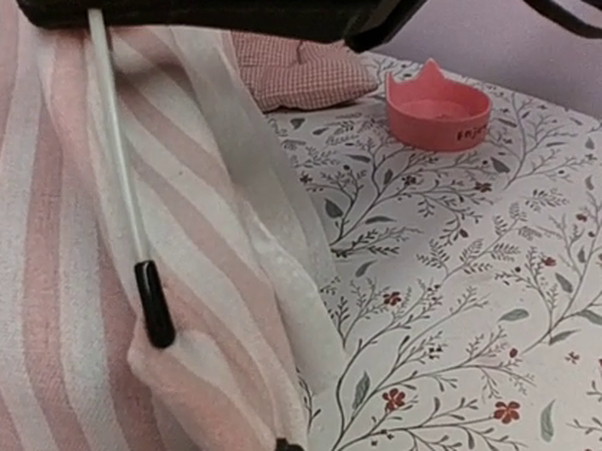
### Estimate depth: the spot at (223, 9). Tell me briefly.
About 0.096 meters from the camera.

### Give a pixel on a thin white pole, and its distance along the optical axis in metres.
(118, 152), 0.090 meters

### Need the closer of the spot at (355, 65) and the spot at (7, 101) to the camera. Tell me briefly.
The spot at (7, 101), it seems.

